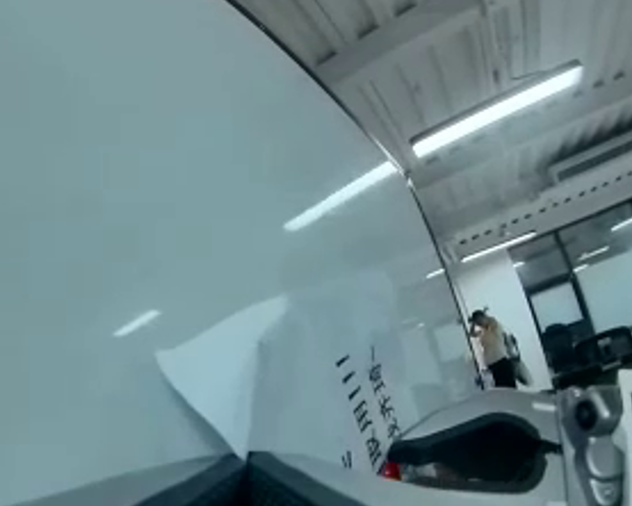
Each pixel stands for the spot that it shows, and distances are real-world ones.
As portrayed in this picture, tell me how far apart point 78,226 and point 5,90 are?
5.4 centimetres

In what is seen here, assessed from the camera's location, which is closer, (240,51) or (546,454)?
(546,454)

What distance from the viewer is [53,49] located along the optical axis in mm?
101

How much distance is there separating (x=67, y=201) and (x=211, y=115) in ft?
0.370

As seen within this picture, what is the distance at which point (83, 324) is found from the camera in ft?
0.254

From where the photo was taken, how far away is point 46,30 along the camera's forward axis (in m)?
0.101

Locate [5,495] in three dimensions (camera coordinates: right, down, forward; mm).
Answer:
(-68, 54, 46)

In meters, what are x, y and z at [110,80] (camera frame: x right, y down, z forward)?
(-0.083, -0.076, 0.123)

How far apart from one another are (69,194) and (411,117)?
2.578 meters

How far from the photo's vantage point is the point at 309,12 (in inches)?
57.12

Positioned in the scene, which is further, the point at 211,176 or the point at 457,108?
the point at 457,108

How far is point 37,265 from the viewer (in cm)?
7.2

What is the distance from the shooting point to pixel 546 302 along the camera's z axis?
16.206ft

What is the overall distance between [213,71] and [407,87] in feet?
7.146

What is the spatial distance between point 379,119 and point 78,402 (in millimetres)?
2468

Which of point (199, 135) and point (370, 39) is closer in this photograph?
point (199, 135)

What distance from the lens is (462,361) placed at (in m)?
0.532

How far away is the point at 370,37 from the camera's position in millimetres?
1641

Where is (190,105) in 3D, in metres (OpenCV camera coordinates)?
(-0.063, -0.079, 0.167)

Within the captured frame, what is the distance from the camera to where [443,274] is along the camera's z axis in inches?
27.21

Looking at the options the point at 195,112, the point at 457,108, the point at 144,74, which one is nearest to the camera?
the point at 144,74

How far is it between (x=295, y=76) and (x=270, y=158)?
0.186 meters

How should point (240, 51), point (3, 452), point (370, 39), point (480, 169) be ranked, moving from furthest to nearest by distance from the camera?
point (480, 169) > point (370, 39) > point (240, 51) > point (3, 452)
